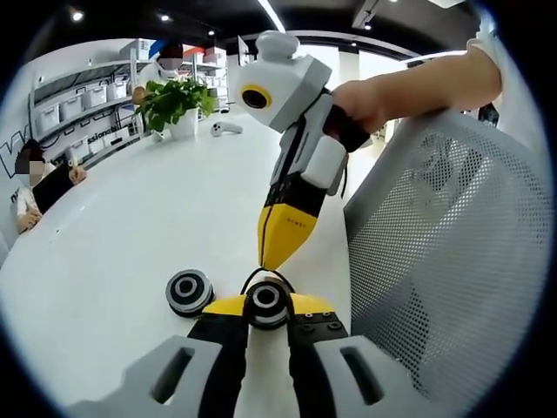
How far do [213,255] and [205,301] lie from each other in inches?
2.58

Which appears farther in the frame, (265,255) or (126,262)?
(126,262)

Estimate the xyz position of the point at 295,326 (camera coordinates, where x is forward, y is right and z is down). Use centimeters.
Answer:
(7.8, 1.0, 5.7)

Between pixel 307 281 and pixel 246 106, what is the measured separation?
168 mm

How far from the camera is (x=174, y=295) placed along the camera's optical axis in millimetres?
123

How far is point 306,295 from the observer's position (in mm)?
147

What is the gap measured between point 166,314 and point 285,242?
0.126 m

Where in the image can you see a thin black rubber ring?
[251, 278]

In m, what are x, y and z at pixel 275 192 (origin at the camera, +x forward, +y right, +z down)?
(0.151, 0.000, -0.016)

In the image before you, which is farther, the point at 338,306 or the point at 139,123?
the point at 139,123

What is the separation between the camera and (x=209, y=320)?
0.241 ft

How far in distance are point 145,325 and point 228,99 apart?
5.118 meters

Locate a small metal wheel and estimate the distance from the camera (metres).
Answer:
(267, 303), 0.121 metres

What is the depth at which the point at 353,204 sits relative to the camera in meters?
0.248

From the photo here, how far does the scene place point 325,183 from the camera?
0.365ft

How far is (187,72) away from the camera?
2.659 metres

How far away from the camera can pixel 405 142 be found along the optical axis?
175 millimetres

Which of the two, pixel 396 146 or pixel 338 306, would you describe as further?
pixel 396 146

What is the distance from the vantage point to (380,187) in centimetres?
20.5
